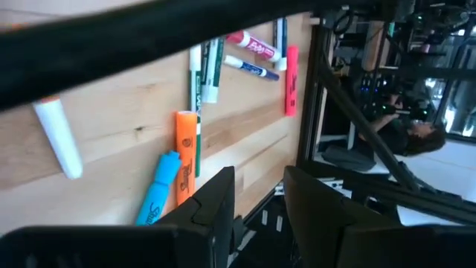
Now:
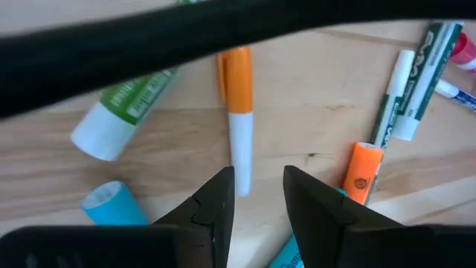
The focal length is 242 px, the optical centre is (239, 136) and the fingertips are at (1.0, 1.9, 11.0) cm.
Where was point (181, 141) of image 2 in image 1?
out of view
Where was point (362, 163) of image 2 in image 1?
[184, 127]
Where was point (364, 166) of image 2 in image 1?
[186, 129]
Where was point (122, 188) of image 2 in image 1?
out of view
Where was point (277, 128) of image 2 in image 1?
[95, 112]
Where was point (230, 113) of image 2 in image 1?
[35, 105]
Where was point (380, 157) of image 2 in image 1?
[196, 119]
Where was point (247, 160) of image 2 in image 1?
[70, 145]
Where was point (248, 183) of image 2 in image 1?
[78, 166]
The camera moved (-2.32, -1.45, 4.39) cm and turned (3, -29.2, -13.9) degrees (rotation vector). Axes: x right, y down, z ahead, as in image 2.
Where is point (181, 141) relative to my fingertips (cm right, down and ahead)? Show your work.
Same point in image 1: out of view, so can't triangulate
Depth ~ 11.9 cm
Right of the camera = (x - centre x) * depth / focal length = (181 - 239) * 11.9 / 242 = -2.9 cm
Down from the camera = (y - centre y) * depth / focal length = (141 - 136) * 11.9 / 242 = 0.2 cm
From the fingertips = (right, down, depth) - fingertips = (-2.9, 0.2, 11.9) - (1.0, 1.9, 11.0) = (-3.9, -1.7, 0.9) cm
Between the fingers? maybe
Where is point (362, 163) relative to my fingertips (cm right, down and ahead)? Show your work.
Same point in image 1: (184, 127)
Lens distortion: small
With the camera's turn undone = (184, 127) rotated by (-3, 29.2, 13.9) degrees = (311, 142)
Disparity in x = 311 - 362 = -51 px
Pixels from centre = 311 - 239 = 72 px
Depth = (focal length * move right - pixels from centre * move ahead) / disparity = (242 * (-2.32) - 72 * 4.39) / (-51) = (-561.44 - 316.08) / (-51) = -877.52 / (-51) = 17.2 cm
Right of the camera = (x - centre x) * depth / focal length = (362 - 239) * 17.2 / 242 = 8.7 cm
Down from the camera = (y - centre y) * depth / focal length = (163 - 136) * 17.2 / 242 = 1.9 cm
From the fingertips = (right, down, depth) - fingertips = (8.7, 1.9, 17.2) - (1.0, 1.9, 11.0) = (7.7, 0.0, 6.2) cm
Between the fingers? no
